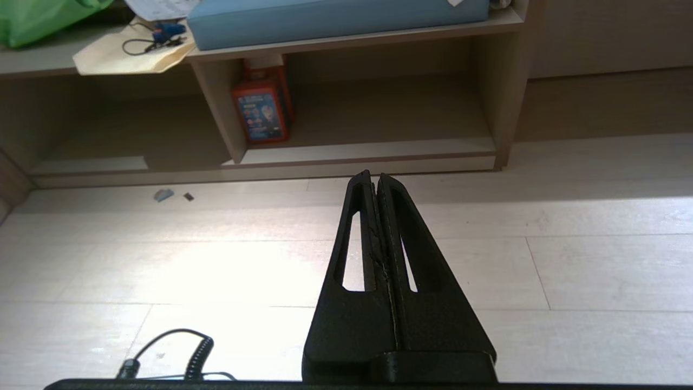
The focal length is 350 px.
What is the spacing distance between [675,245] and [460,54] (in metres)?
0.876

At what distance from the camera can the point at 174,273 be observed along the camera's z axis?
0.930m

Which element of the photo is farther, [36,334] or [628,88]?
[628,88]

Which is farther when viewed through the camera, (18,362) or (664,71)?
(664,71)

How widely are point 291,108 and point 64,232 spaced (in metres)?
0.821

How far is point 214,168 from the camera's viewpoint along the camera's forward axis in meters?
1.132

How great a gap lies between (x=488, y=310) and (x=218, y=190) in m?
0.866

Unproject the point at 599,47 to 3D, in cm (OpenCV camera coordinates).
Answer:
(91.2, -53.8, 127.6)

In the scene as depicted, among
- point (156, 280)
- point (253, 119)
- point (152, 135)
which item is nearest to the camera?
point (156, 280)

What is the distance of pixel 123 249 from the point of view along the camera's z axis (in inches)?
39.74

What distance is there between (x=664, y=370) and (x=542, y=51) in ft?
3.572

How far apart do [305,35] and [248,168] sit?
46.0 centimetres

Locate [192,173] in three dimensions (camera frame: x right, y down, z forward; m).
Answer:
(-0.517, -0.070, 1.149)

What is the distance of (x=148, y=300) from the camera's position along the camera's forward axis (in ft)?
2.880

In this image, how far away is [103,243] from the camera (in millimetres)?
1036

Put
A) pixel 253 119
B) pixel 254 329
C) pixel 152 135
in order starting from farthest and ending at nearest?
pixel 152 135 → pixel 253 119 → pixel 254 329

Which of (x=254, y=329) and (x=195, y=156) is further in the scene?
(x=195, y=156)

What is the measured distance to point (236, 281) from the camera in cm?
88.7

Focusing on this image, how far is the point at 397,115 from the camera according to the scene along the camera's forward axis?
1.195 metres

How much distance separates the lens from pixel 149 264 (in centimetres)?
96.2

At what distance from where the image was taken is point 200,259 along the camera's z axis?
0.953m

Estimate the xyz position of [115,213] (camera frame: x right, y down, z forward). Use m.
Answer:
(-0.761, 0.062, 1.125)

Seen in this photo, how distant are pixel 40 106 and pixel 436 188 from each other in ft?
4.711
